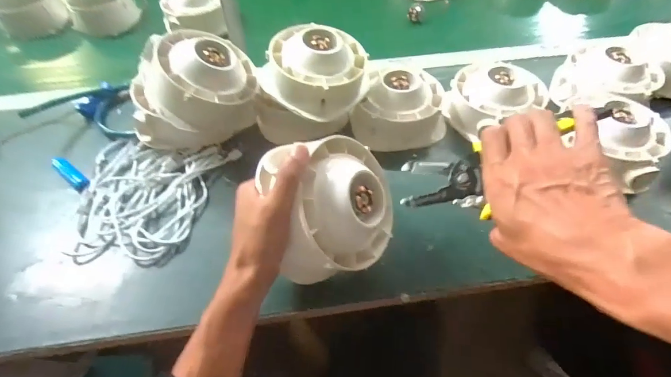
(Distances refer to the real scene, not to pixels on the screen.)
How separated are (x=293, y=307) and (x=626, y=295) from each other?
1.017 ft

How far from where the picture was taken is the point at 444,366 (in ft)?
3.040

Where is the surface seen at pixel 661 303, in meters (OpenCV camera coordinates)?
(0.167, 0.059, 0.190)

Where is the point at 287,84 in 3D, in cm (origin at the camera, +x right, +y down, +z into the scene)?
(-6.4, -13.9, 49.8)

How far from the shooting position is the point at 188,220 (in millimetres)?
462

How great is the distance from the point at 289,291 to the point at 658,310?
321 mm

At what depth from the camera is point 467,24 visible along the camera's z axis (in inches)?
37.52

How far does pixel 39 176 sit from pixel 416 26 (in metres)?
0.892

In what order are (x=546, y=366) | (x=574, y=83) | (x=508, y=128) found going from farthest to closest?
1. (x=546, y=366)
2. (x=574, y=83)
3. (x=508, y=128)

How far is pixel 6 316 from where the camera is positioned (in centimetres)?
59.1

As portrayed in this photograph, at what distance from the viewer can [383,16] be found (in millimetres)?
955

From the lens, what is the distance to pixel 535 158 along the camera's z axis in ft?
0.851

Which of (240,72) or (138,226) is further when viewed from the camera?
(240,72)

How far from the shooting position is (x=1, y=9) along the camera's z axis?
0.724 m

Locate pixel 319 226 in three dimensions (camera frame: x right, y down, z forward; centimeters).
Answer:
(-1.4, 3.3, 32.4)

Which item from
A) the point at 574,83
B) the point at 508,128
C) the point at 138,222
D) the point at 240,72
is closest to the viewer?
the point at 508,128

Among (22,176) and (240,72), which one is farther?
(22,176)

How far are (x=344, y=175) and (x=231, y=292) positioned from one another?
0.456 ft

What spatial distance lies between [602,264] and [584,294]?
0.021 m

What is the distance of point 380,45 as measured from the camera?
99.7cm

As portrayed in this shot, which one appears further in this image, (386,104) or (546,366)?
(546,366)

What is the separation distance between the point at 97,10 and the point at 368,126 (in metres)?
0.599

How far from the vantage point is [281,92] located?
497 mm
